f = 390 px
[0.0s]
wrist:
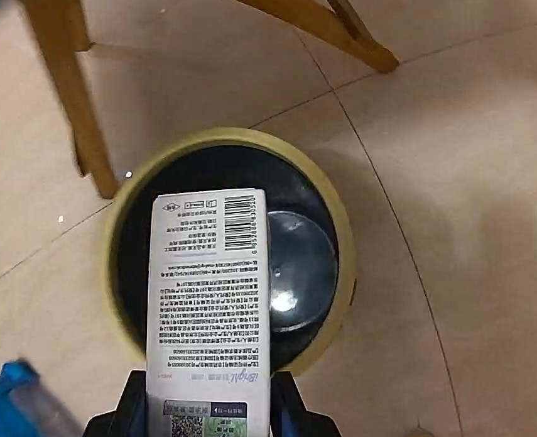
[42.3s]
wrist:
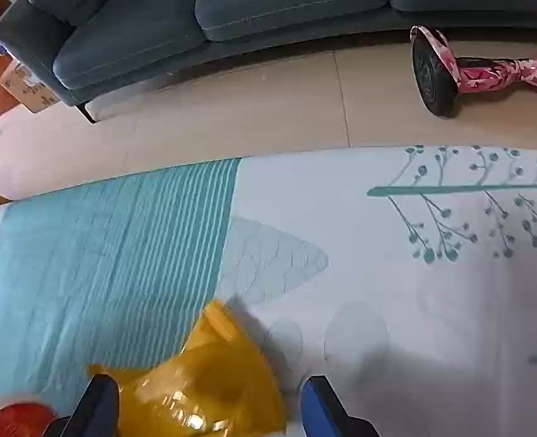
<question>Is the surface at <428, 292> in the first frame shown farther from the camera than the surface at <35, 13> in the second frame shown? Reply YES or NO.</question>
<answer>NO</answer>
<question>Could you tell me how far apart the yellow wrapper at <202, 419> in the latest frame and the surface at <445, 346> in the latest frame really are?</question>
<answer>117 millimetres</answer>
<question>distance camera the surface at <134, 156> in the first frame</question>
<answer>666 millimetres</answer>
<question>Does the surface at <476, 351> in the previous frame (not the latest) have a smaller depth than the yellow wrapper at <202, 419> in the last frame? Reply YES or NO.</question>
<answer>NO</answer>
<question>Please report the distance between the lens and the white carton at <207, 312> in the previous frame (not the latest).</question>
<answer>104 millimetres</answer>
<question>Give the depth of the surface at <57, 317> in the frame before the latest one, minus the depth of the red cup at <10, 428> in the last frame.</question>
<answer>508 millimetres</answer>
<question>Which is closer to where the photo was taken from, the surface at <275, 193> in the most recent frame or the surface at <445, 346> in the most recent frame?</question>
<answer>the surface at <445, 346> in the most recent frame</answer>
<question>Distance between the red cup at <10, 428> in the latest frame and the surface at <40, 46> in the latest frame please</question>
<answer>1606 millimetres</answer>
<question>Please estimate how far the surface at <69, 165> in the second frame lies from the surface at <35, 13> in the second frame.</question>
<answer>710 millimetres</answer>
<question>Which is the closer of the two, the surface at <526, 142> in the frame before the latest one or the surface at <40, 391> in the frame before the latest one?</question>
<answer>the surface at <526, 142> in the frame before the latest one</answer>
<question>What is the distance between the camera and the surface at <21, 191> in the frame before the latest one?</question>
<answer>728 millimetres</answer>
